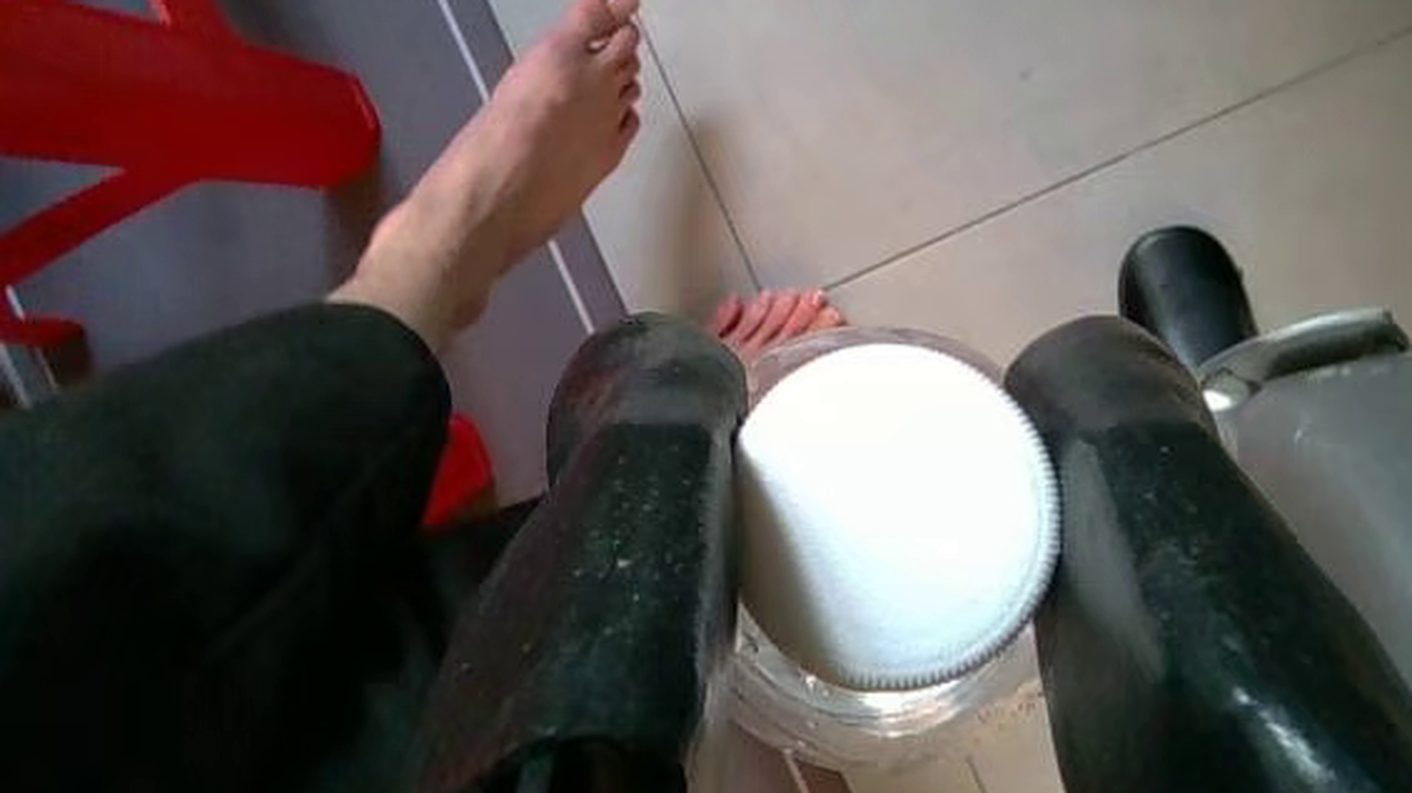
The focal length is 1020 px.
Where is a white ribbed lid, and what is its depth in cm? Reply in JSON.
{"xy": [894, 480], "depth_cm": 8.2}
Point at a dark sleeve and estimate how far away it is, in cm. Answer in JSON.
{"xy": [213, 504], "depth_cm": 24.8}
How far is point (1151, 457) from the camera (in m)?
0.072
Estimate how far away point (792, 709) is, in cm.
10.2
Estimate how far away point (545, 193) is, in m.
0.485
